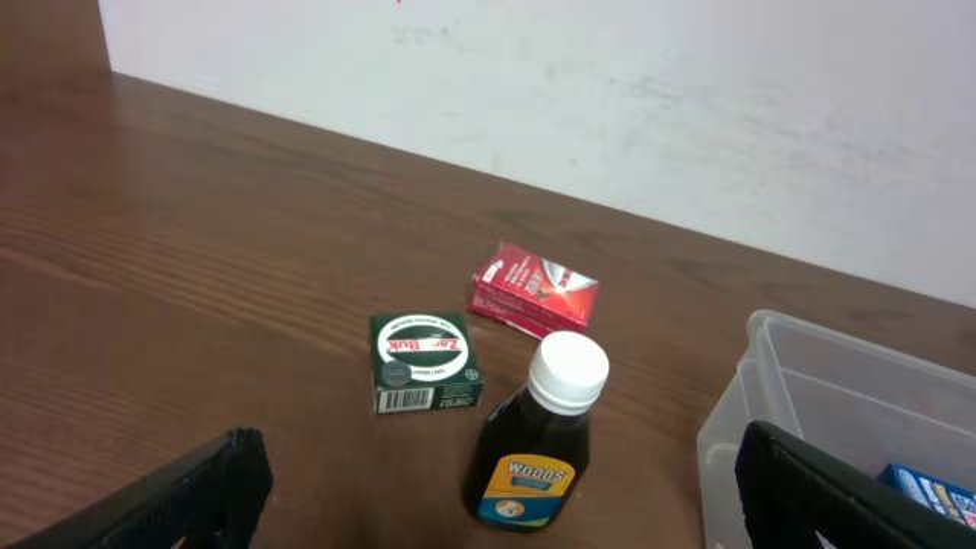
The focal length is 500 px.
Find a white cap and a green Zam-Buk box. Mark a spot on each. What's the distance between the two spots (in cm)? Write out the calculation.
White cap: pixel (571, 365), depth ≈ 19.5 cm
Green Zam-Buk box: pixel (429, 378), depth ≈ 28.6 cm
Difference in the image plane ≈ 7.2 cm
Depth difference = 28.6 - 19.5 = 9.1 cm
Total distance = √(difference in the image plane² + depth difference²) = √(7.2² + 9.1²) = 11.6 cm
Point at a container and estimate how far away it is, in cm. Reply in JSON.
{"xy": [873, 403], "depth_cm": 31.1}
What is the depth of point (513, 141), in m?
0.568
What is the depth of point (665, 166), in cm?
55.8
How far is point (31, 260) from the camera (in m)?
0.326
